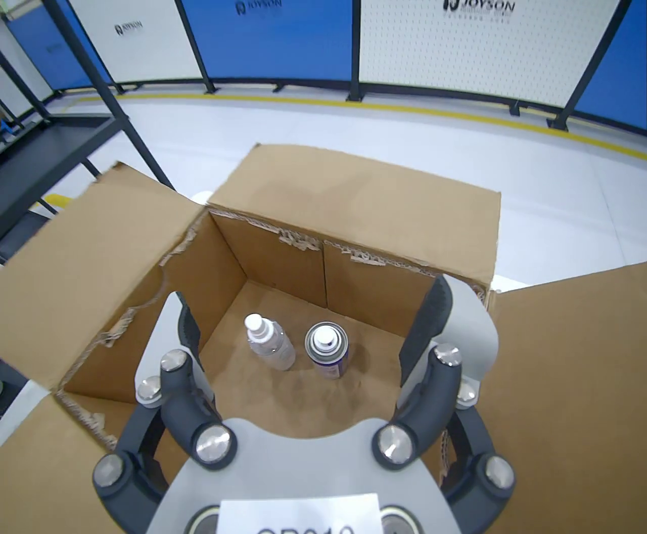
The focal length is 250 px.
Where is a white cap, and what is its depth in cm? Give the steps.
Location: (326, 338)
Endpoints: (325, 325), (325, 352)
Span in pixels = 352 - 325 = 27 px
Actual span ≈ 2.7 cm
Depth = focal length * actual span / span in pixels = 250 * 2.7 / 27 = 25.0 cm
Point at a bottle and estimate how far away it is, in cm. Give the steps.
Location: (268, 340)
Endpoints: (256, 353), (281, 328)
Span in pixels = sqrt((281 - 256)^2 + (353 - 328)^2) = 35 px
Actual span ≈ 3.5 cm
Depth = focal length * actual span / span in pixels = 250 * 3.5 / 35 = 25.0 cm
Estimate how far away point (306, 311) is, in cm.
36.7
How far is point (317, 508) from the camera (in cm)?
4.7
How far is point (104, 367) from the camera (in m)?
0.217
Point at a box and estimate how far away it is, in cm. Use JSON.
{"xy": [306, 236], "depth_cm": 25.3}
